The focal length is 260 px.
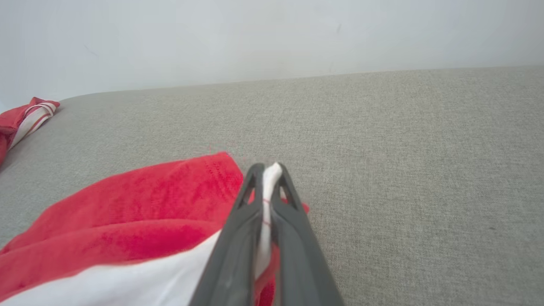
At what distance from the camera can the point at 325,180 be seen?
0.193m

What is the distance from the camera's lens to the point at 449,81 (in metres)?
0.261

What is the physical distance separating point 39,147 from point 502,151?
504 millimetres

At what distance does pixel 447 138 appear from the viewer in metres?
0.197

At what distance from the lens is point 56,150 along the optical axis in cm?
31.9

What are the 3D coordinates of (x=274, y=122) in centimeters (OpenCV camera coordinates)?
(0.3, -3.1, 26.0)

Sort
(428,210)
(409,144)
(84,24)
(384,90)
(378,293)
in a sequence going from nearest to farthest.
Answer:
(378,293) → (428,210) → (409,144) → (384,90) → (84,24)

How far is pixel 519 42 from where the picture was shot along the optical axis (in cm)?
35.3

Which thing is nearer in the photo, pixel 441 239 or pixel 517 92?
pixel 441 239

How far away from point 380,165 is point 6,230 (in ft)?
1.121

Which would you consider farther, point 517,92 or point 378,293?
point 517,92

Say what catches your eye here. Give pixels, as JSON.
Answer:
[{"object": "garment", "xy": [115, 234]}]

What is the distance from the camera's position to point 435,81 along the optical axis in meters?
0.266

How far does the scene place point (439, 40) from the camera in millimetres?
384

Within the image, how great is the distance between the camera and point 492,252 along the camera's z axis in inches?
5.35

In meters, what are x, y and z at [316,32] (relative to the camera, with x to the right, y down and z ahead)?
(0.077, -0.204, 0.427)

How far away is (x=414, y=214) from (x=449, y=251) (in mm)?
27

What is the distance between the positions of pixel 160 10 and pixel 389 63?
429 mm
